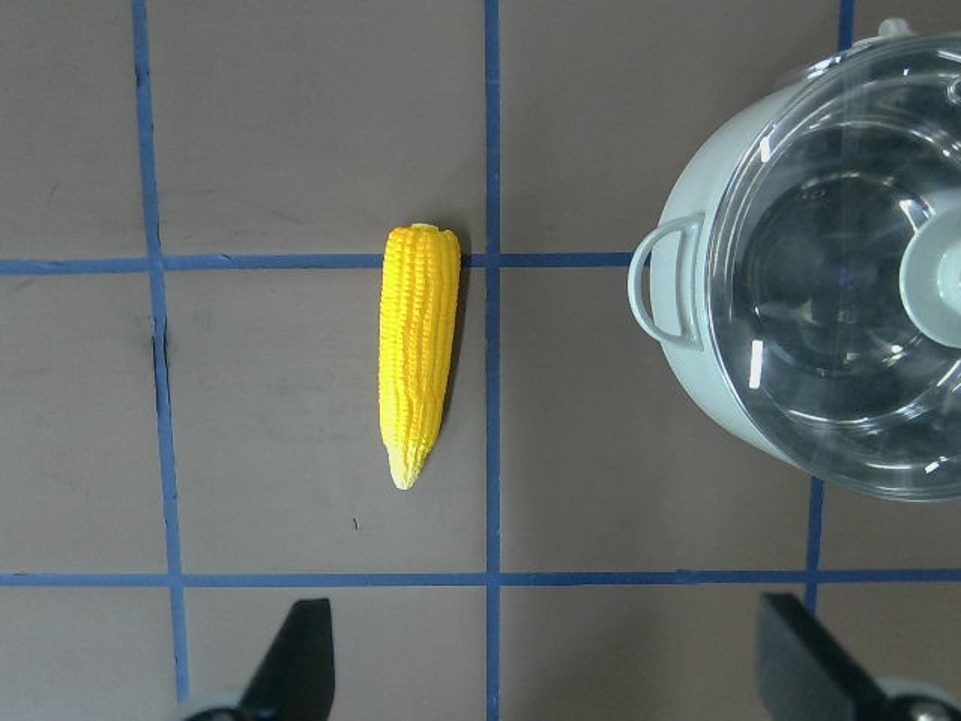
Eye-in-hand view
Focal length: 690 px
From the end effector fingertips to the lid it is 378 mm.
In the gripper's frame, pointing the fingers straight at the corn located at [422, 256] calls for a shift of 52 mm to the left and 95 mm up.
